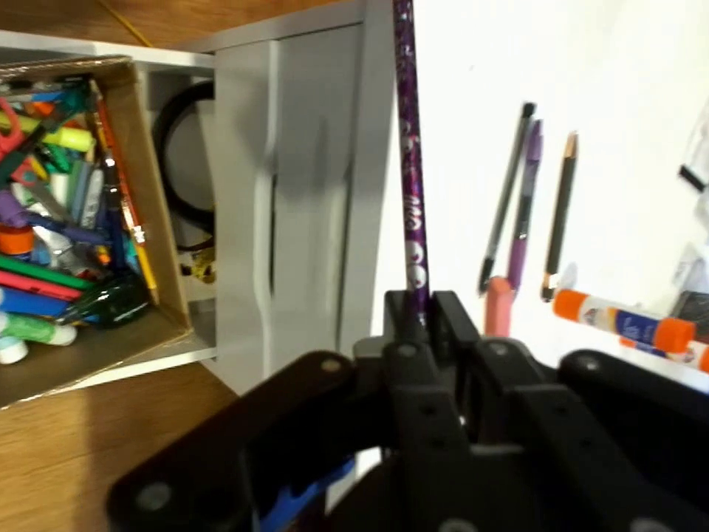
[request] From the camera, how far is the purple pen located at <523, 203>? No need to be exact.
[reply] 43 centimeters
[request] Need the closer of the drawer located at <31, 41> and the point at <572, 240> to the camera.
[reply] The drawer located at <31, 41>
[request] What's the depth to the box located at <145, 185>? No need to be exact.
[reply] 44 centimeters
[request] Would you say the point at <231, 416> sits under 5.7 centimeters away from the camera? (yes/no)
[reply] No
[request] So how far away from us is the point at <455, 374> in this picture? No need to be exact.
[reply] 14 centimeters
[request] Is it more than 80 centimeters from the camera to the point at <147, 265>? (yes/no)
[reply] No
